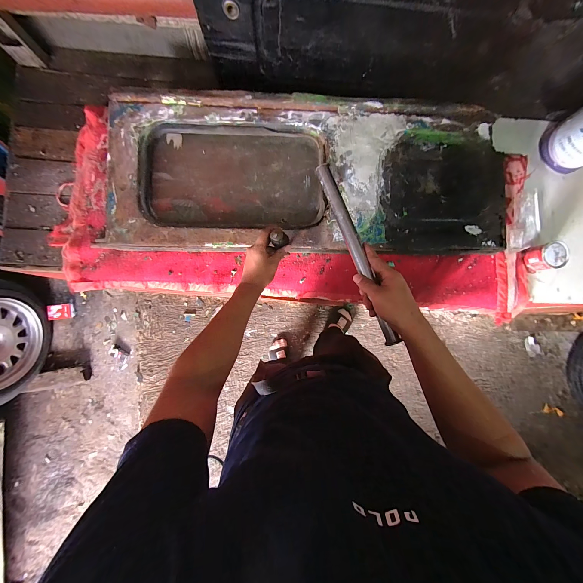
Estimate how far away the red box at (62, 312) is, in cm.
136.4
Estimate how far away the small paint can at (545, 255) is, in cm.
69.0
